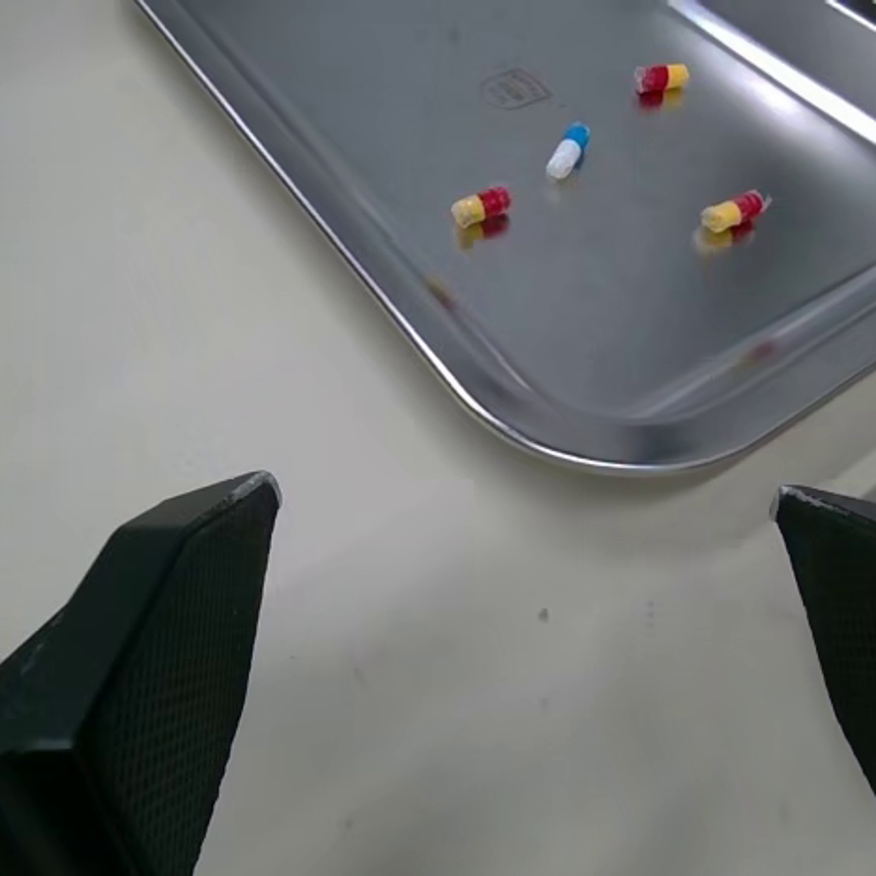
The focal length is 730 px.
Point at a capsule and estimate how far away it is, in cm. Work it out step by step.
Pixel: (487, 204)
Edges: (453, 216), (509, 196)
Apparent span = sqrt((509 - 453)**2 + (216 - 196)**2) = 59 px
True span ~ 1.8 cm
Depth = focal length * true span / apparent span = 730 * 1.8 / 59 = 22.3 cm
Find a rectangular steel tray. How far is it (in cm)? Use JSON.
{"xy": [616, 345], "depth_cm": 19.5}
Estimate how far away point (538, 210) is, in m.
0.22
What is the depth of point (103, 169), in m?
0.23
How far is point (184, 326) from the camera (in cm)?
19.8
